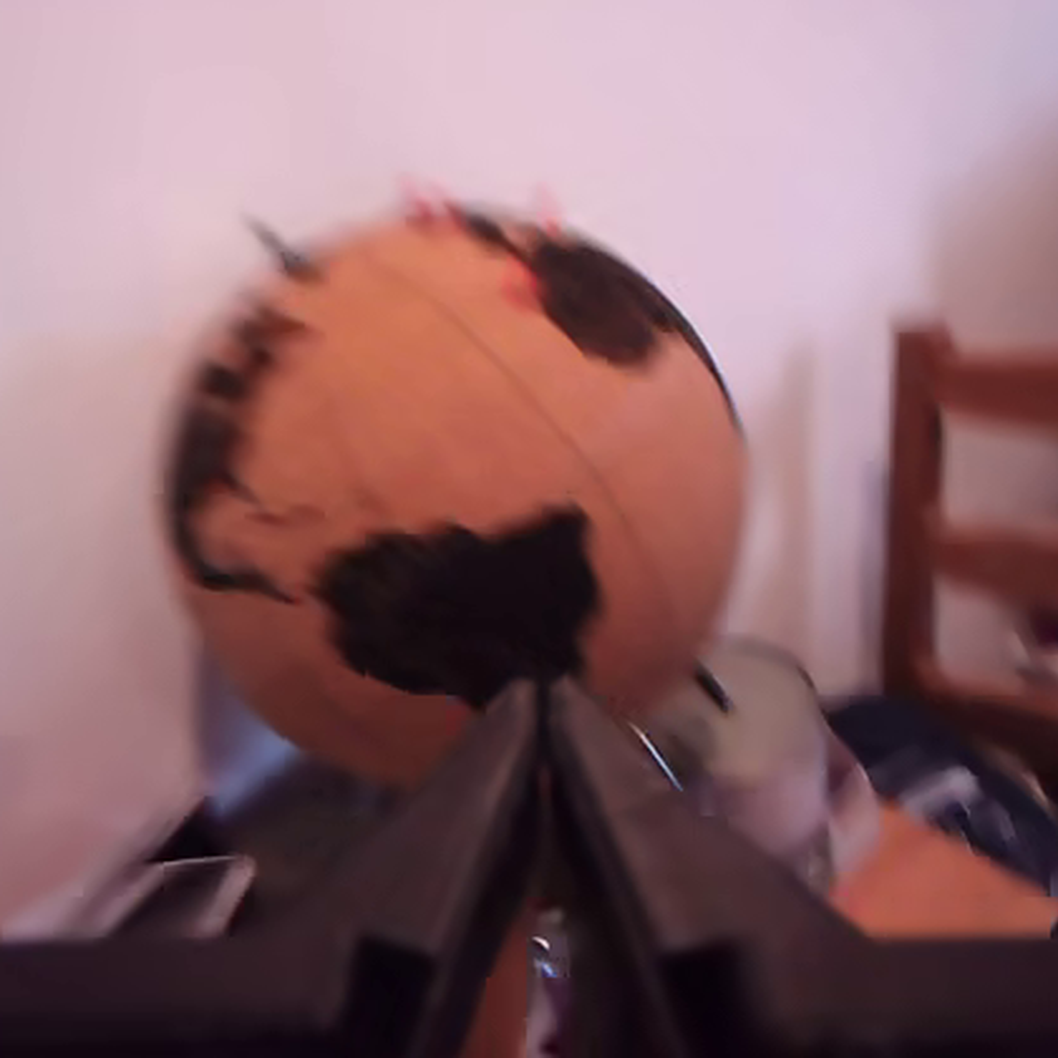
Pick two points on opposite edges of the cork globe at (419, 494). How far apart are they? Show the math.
True size ≈ 22.0 cm
Edges: (167, 538), (741, 439)
Size in the image = √((741 - 167)² + (538 - 439)²) = 582 px
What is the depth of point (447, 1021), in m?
0.079
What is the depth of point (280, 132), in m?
0.549
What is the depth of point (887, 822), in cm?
65.0
